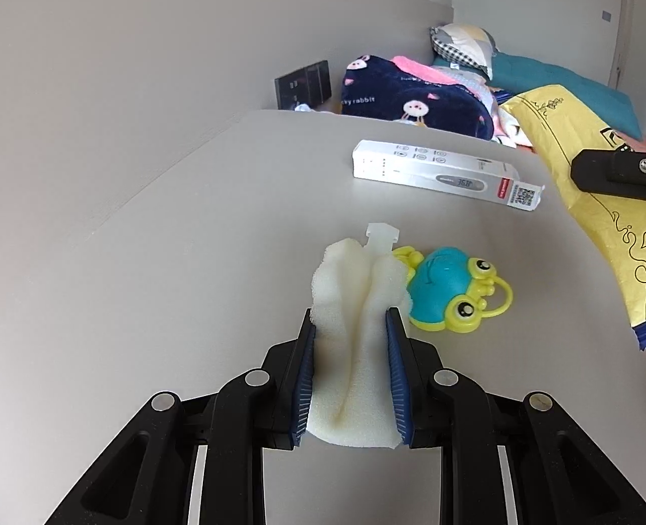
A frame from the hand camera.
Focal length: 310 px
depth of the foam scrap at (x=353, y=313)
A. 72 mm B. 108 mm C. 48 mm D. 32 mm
B. 108 mm
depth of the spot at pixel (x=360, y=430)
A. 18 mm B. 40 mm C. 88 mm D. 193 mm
C. 88 mm
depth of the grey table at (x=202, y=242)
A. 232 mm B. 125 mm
A. 232 mm
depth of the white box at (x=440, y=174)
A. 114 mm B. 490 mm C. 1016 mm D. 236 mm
D. 236 mm
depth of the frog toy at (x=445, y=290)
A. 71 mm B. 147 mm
B. 147 mm
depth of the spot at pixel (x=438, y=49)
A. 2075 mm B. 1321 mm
B. 1321 mm
